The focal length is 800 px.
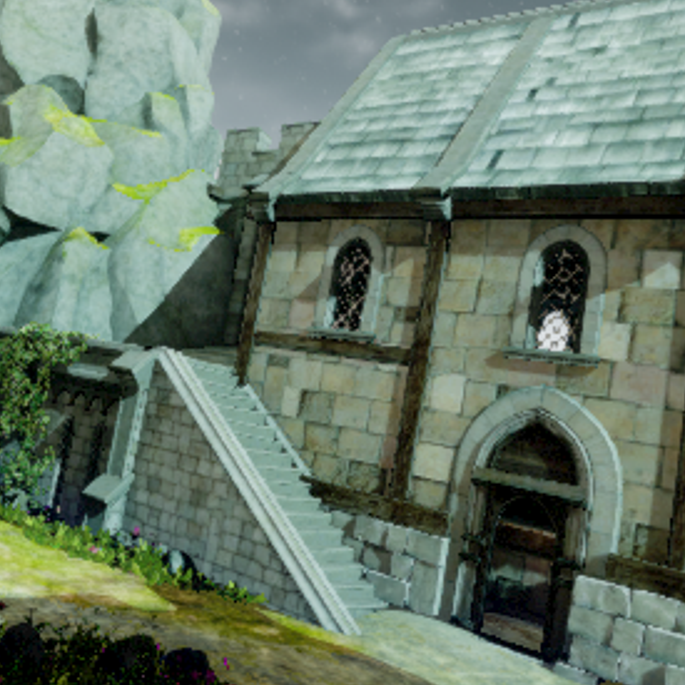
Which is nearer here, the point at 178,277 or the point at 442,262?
the point at 442,262

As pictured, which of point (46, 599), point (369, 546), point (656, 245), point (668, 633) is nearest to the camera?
point (46, 599)

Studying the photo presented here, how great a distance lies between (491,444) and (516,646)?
313 centimetres

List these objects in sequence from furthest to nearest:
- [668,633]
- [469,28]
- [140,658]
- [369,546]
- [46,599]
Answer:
1. [469,28]
2. [369,546]
3. [668,633]
4. [46,599]
5. [140,658]

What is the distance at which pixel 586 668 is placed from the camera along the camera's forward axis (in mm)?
12918

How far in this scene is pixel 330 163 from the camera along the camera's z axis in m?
17.9

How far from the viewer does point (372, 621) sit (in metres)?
13.6

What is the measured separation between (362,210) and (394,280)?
62.6 inches

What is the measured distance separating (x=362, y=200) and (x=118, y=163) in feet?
32.4

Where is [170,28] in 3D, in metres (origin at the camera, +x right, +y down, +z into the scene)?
(-5.62, -10.26, 24.85)

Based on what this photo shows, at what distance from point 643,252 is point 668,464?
3.29 metres

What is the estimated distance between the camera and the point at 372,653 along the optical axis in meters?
11.8

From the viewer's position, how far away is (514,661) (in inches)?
522

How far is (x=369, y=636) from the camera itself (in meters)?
12.7

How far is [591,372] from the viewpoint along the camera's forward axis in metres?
14.0

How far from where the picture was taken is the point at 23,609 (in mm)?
9521

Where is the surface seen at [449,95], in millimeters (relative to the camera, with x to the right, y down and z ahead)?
(2204, -5535, 18418)

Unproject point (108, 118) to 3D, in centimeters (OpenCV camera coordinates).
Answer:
(-749, -720, 2414)

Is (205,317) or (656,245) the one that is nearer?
(656,245)

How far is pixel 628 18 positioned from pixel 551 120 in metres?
3.89

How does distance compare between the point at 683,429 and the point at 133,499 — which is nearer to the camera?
the point at 683,429

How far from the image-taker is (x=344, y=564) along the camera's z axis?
14518mm

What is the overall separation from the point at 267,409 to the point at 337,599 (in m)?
4.85
